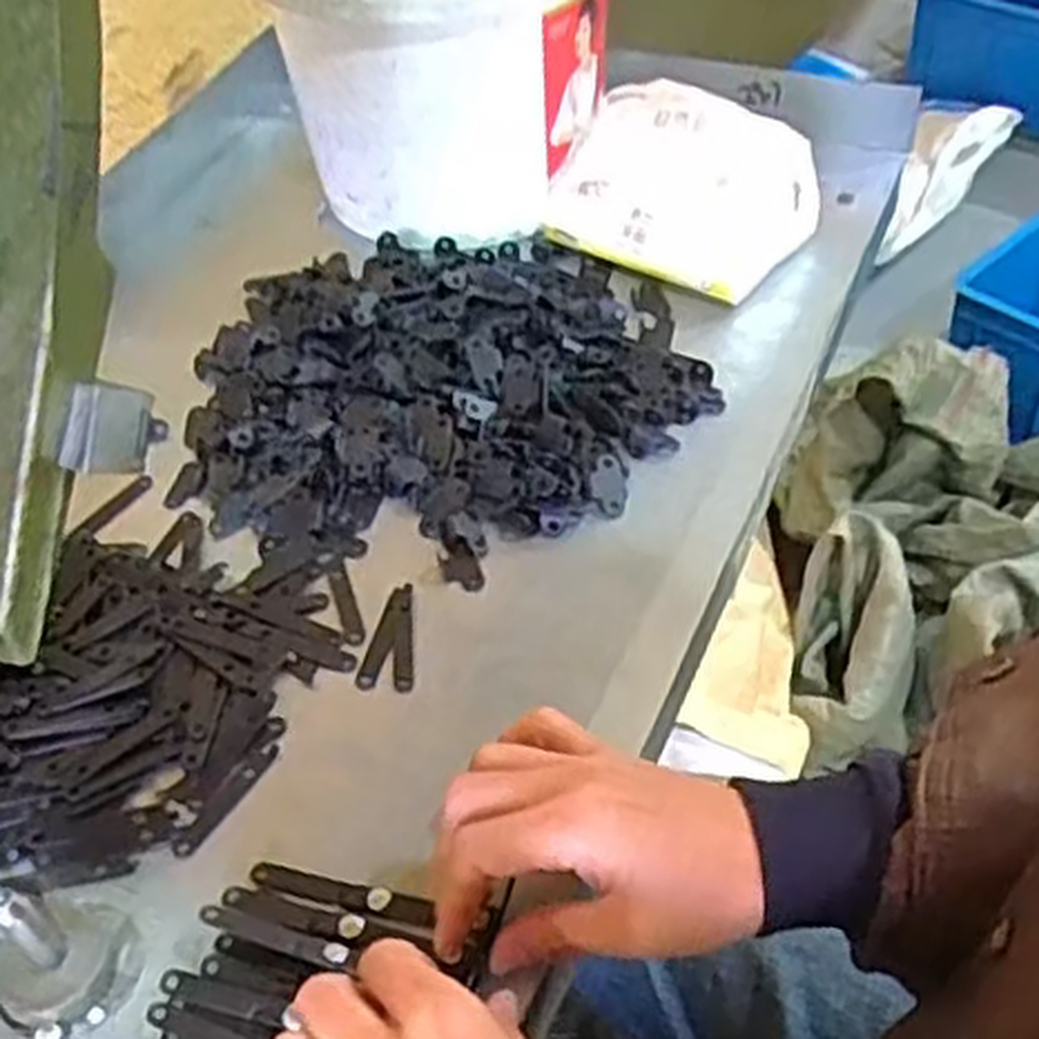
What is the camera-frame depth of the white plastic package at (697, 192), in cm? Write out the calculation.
Edges: (580, 145), (811, 237)
Real size across the view ≈ 12.6 cm
Apparent size = √((811 - 580)² + (237 - 145)²) = 249 px
Focal length ≈ 1240 px
Distance = focal length · real size / apparent size = 1240 · 12.6 / 249 = 62.7 cm
